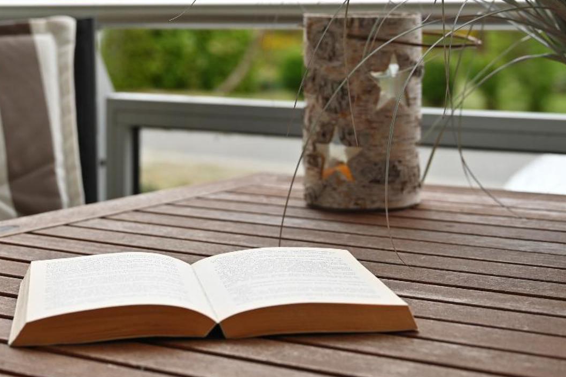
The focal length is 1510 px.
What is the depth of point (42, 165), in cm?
173.9
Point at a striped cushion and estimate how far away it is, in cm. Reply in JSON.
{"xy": [0, 122], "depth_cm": 172.8}
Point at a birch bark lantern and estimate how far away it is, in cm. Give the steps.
Location: (362, 111)
Edge pixels: (362, 207), (364, 15)
Span in the image = √((364 − 362)² + (207 − 15)²) = 192 px
Real span ≈ 17.3 cm
Depth = focal length × real span ÷ span in the image = 1510 × 17.3 ÷ 192 = 136.1 cm
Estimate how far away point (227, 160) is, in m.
2.004
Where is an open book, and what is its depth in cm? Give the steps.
Location: (203, 295)
Edge pixels: (17, 301), (393, 292)
Span in the image = √((393 − 17)² + (301 − 292)²) = 376 px
Real span ≈ 25.0 cm
Depth = focal length × real span ÷ span in the image = 1510 × 25.0 ÷ 376 = 100.4 cm
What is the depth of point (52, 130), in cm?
174.9
